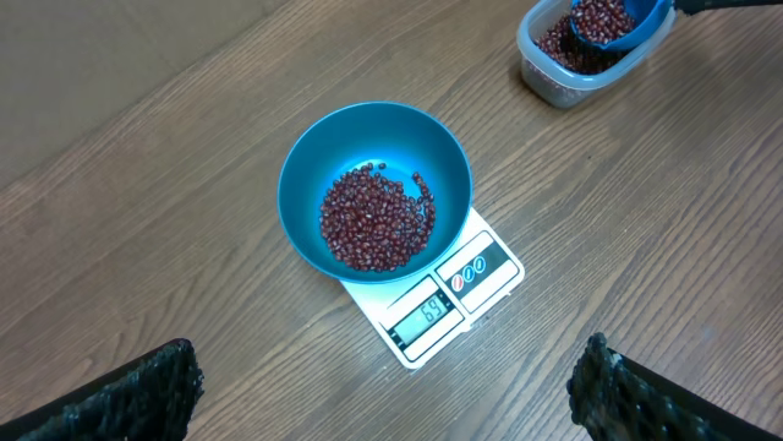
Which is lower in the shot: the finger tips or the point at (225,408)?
The point at (225,408)
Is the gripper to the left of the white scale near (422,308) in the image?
Yes
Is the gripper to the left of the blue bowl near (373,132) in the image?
No
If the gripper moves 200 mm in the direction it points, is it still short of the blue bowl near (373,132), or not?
Yes
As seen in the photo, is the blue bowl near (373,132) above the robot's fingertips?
Yes
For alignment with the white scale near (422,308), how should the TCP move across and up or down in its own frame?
Right: 2.9 cm, then down: 17.3 cm
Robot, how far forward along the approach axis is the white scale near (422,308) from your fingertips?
Approximately 24.0 cm
